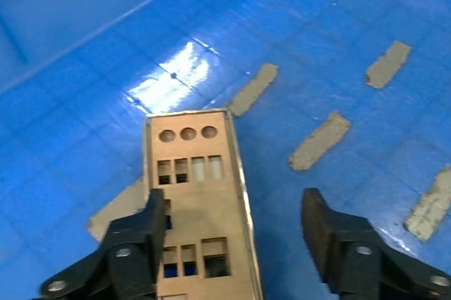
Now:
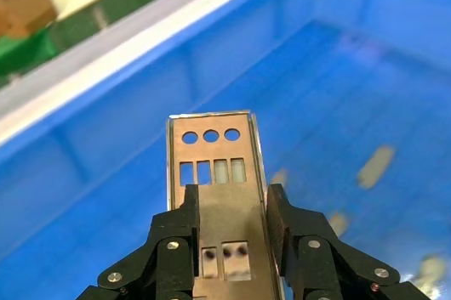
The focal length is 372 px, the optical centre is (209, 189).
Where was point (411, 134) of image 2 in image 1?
[434, 29]
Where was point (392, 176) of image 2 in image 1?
[408, 76]
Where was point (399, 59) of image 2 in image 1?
out of view
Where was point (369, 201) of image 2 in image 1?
[377, 103]
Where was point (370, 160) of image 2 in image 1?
[382, 56]
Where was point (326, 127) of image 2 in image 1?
[331, 17]
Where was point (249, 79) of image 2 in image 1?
out of view
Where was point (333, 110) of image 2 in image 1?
out of view
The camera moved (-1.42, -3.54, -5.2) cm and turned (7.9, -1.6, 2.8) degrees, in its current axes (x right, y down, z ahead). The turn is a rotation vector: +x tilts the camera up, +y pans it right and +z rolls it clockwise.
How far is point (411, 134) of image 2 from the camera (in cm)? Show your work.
In image 1: (434, 29)
Lens distortion: small
Corrected for the turn = (434, 29) rotated by (-7.9, 1.6, -2.8) degrees = (430, 74)
Parallax in y = 74 - 134 = -60 px
Pixels from centre = 74 - 189 = -115 px
Depth = (focal length * move down - pixels from centre * move ahead) / parallax = (372 * (-3.54) - (-115) * (-5.2)) / (-60) = (-1316.88 - 598) / (-60) = -1914.88 / (-60) = 31.9 cm
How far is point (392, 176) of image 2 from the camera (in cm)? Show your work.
In image 1: (408, 76)
Lens distortion: small
Corrected for the turn = (408, 76) rotated by (-7.9, 1.6, -2.8) degrees = (410, 119)
Parallax in y = 119 - 176 = -57 px
Pixels from centre = 119 - 189 = -70 px
Depth = (focal length * move down - pixels from centre * move ahead) / parallax = (372 * (-3.54) - (-70) * (-5.2)) / (-57) = (-1316.88 - 364) / (-57) = -1680.88 / (-57) = 29.5 cm
